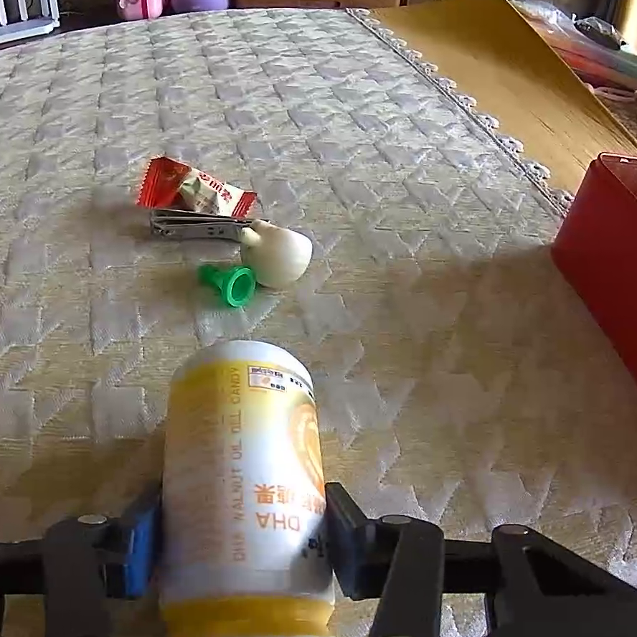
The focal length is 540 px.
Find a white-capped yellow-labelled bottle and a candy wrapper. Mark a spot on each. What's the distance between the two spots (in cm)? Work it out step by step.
White-capped yellow-labelled bottle: pixel (247, 572), depth: about 11.0 cm
Candy wrapper: pixel (171, 183), depth: about 24.9 cm
Difference across the image: about 13.7 cm
Depth difference = 24.9 - 11.0 = 13.9 cm
Total distance = sqrt(difference across the image^2 + depth difference^2) = sqrt(13.7^2 + 13.9^2) = 19.5 cm
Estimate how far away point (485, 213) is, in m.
0.28
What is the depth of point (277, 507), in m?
0.12
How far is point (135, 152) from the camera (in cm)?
30.4
